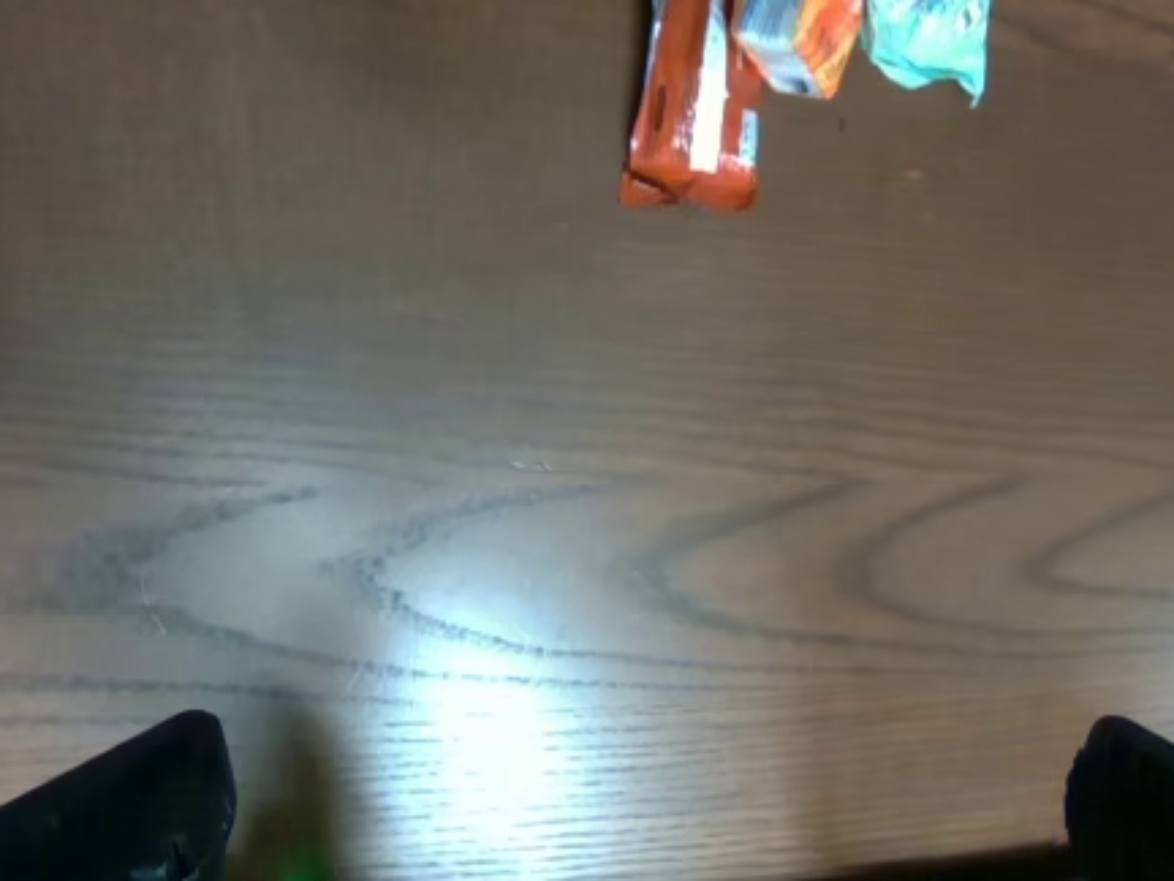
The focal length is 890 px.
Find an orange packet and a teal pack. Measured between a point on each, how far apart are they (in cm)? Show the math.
Orange packet: pixel (697, 126), depth ≈ 30.7 cm
Teal pack: pixel (925, 25), depth ≈ 30.0 cm
Gap in the image plane ≈ 8.4 cm
Depth gap = 30.7 - 30.0 = 0.7 cm
Straight-line distance = sqrt(gap in the image plane^2 + depth gap^2) = sqrt(8.4^2 + 0.7^2) = 8.4 cm
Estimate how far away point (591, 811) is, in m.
0.392
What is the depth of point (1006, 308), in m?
0.383
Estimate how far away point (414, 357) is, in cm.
32.8
